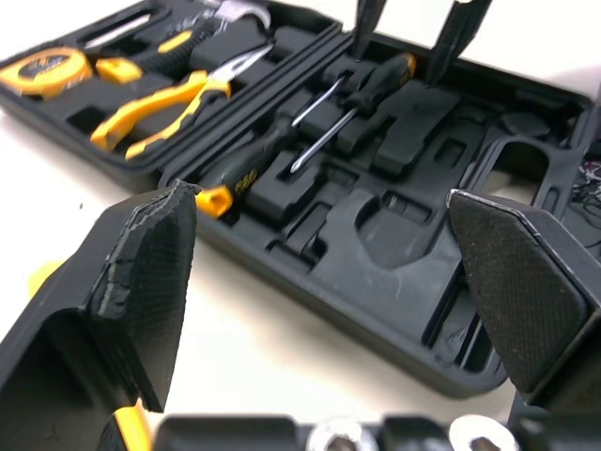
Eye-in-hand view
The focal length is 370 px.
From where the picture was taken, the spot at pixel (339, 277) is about 18 centimetres away.
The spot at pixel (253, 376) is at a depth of 17 centimetres.
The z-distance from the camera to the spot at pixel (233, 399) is 16 centimetres.
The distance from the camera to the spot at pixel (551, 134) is 25 centimetres.
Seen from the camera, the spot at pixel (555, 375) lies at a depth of 6 centimetres.
